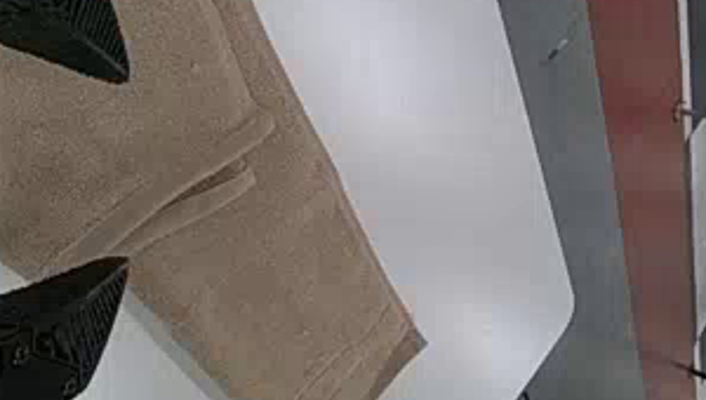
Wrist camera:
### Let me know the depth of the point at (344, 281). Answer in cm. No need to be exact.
I'd estimate 43 centimetres.

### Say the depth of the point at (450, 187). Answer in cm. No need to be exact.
Roughly 50 centimetres.

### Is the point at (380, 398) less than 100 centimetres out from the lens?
yes

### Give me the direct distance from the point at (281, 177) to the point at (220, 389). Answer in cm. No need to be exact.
17 centimetres

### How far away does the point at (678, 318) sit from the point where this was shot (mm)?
3761 millimetres.

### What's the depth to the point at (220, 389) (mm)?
Maybe 383 millimetres.

